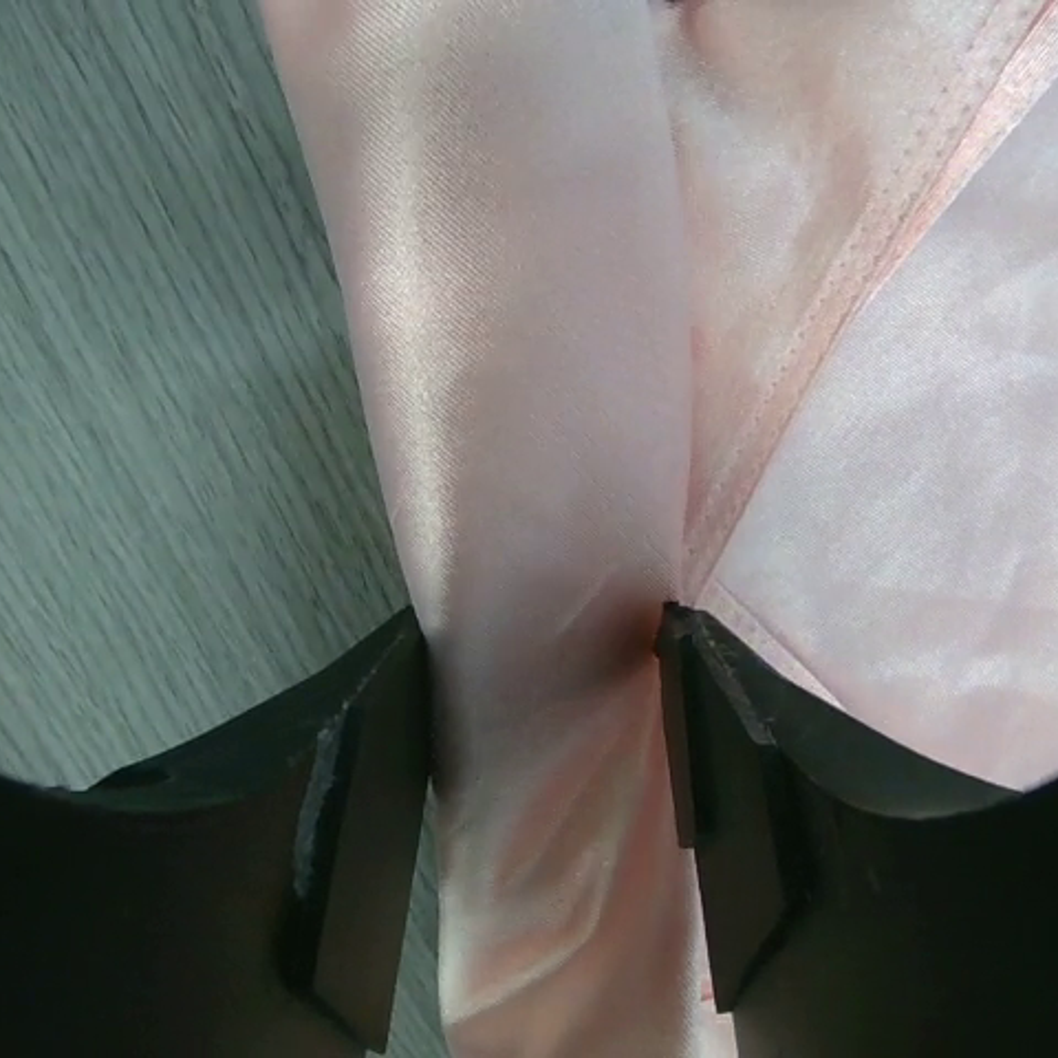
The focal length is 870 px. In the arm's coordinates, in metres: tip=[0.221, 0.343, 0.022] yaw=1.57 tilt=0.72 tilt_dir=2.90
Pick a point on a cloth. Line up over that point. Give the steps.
Cloth: pixel (832, 325)
Going straight down, the gripper lands at: (551, 632)
Error right in the picture ~ 0.050 m
Error up in the picture ~ 0.052 m
Picture right, in the arm's axes = (cos(yaw), sin(yaw)) = (cos(1.57), sin(1.57)) = (0.001, 1.000)
Picture up, in the arm's axes = (-sin(yaw), cos(yaw)) = (-1.000, 0.001)
Move = error right * picture right + error up * picture up = 0.050 * (0.001, 1.000) + 0.052 * (-1.000, 0.001) = (-0.052, 0.050) m
New position = tip + move = (0.221, 0.343) + (-0.052, 0.050) = (0.169, 0.393) m
Distance to move = sqrt((-0.052)**2 + 0.050**2) = 0.072 m
Already lined up (within 0.02 m)? 0.072 >= 0.02, so no
